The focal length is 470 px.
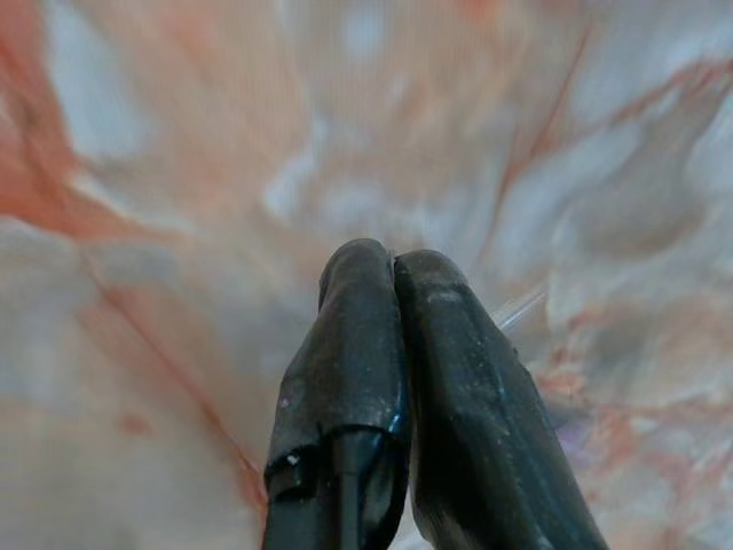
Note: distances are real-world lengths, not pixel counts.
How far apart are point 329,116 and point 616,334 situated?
0.18 m

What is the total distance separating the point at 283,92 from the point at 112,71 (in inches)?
1.55

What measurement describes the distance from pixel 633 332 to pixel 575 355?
32 millimetres

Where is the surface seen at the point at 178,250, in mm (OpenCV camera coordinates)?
(-55, -6, 135)

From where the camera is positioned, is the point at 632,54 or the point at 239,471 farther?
the point at 239,471

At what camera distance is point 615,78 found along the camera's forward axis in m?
0.15

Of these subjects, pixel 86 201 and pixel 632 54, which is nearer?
pixel 86 201

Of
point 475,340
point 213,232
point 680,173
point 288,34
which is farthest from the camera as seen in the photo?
point 680,173

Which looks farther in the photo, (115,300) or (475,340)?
(115,300)

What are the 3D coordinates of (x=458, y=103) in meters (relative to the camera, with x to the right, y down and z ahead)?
(0.027, -0.049, 0.137)

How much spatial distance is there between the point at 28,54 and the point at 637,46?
164mm

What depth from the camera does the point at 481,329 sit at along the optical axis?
6.6 centimetres

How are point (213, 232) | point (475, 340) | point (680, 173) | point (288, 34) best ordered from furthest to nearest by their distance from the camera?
point (680, 173)
point (213, 232)
point (288, 34)
point (475, 340)

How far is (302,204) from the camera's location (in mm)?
139

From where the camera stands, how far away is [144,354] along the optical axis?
15.1 cm

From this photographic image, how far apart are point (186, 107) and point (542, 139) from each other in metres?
0.11

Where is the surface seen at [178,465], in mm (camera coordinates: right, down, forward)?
(-74, 77, 183)

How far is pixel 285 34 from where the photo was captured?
113 millimetres

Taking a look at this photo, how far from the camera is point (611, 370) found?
0.783ft

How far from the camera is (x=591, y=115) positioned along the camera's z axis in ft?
0.50

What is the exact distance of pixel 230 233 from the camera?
0.450 ft

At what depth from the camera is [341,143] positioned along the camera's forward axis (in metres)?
0.13

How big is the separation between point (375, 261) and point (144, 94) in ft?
0.24
